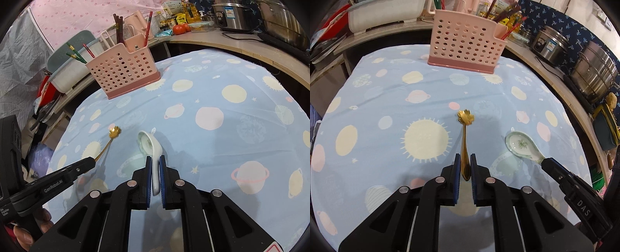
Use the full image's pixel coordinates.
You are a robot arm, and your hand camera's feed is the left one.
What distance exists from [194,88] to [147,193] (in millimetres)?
230

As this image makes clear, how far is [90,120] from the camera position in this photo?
326 millimetres

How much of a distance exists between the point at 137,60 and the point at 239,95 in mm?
261

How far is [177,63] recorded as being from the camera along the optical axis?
35.9 centimetres

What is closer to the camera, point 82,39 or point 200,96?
point 200,96

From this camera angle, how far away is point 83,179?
0.191 meters

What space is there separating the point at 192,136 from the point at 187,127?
0.062 feet

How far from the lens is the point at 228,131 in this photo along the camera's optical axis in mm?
150

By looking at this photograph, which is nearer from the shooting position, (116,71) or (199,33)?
(116,71)

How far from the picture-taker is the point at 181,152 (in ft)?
0.525

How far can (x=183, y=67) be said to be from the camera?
1.060 feet

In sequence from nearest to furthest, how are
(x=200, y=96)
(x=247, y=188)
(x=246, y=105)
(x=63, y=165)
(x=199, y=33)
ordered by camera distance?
(x=247, y=188)
(x=246, y=105)
(x=200, y=96)
(x=63, y=165)
(x=199, y=33)

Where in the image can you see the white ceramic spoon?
(150, 147)

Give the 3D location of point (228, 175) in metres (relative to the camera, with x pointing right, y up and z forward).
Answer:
(0.085, -0.053, 0.115)

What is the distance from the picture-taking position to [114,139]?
0.229m

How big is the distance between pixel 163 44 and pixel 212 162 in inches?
28.18

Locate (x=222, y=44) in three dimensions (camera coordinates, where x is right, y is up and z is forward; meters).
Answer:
(0.240, 0.308, 0.299)

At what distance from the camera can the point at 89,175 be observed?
194 mm
